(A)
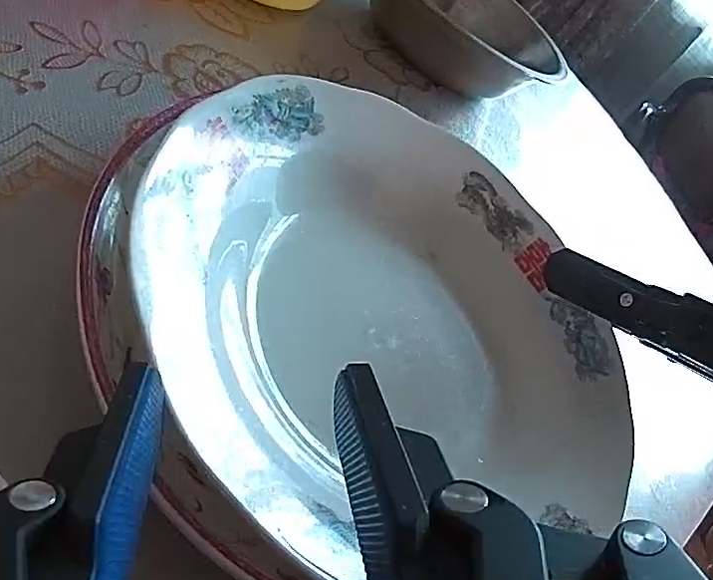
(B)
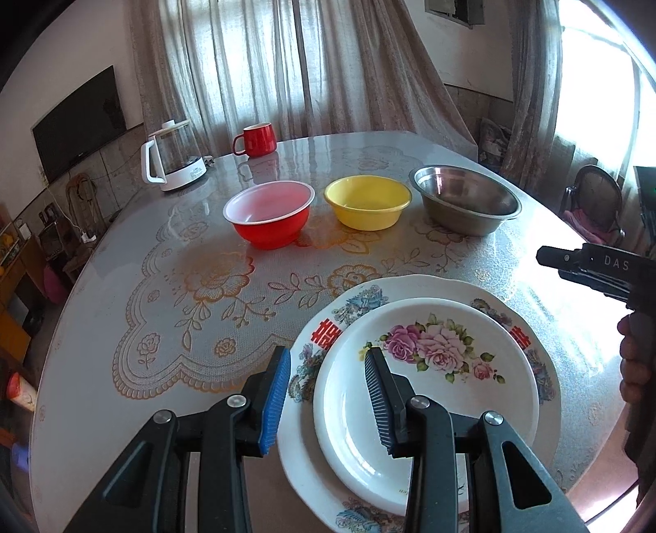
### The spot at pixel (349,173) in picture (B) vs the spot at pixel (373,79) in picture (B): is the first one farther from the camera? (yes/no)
no

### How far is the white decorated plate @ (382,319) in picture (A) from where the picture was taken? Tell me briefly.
About 22.3 cm from the camera.

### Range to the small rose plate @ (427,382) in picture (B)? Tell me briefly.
That's 15.7 cm.

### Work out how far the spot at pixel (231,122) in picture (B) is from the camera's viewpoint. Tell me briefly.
That's 145.4 cm.

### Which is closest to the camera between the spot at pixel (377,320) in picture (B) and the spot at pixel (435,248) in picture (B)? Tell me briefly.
It's the spot at pixel (377,320) in picture (B).

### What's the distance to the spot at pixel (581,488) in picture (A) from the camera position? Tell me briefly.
It's about 19.7 cm away.

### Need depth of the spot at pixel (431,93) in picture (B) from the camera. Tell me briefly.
I'd say 146.7 cm.

